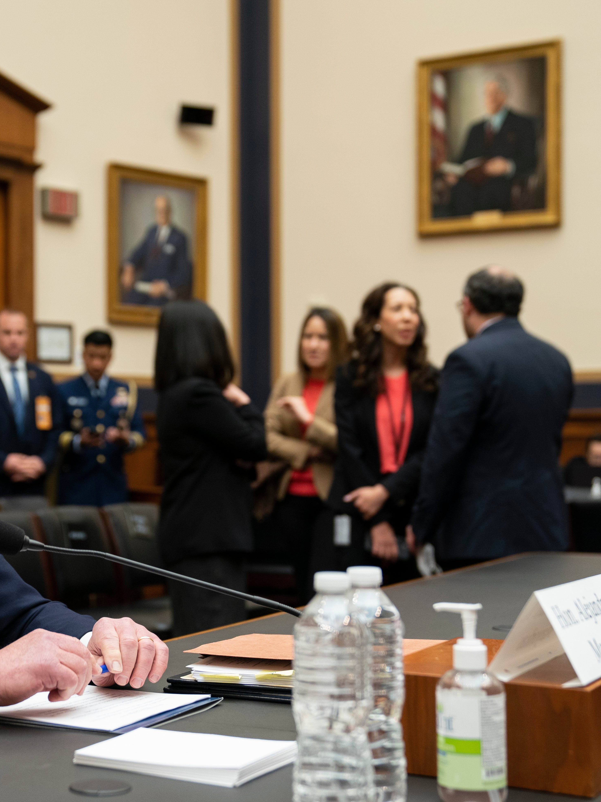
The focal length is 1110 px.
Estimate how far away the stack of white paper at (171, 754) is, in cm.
122.1
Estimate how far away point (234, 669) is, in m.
1.626
